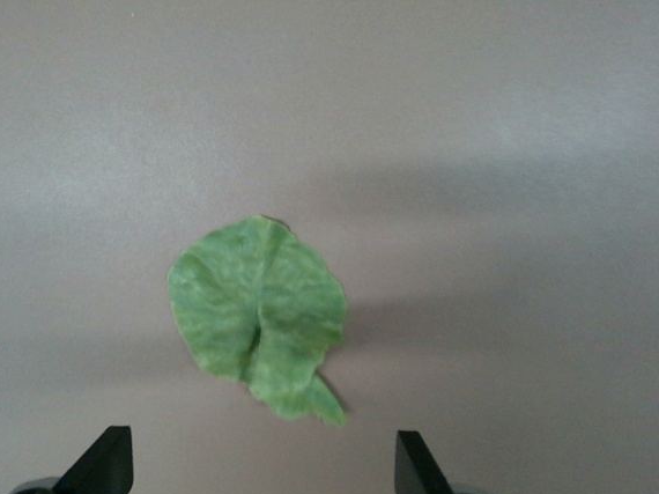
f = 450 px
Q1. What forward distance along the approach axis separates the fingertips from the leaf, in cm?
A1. Approximately 12.5 cm.

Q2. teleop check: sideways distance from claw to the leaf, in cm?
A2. Roughly 1.2 cm to the left for the leaf.

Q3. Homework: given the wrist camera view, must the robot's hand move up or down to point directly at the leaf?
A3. Nudge it up.

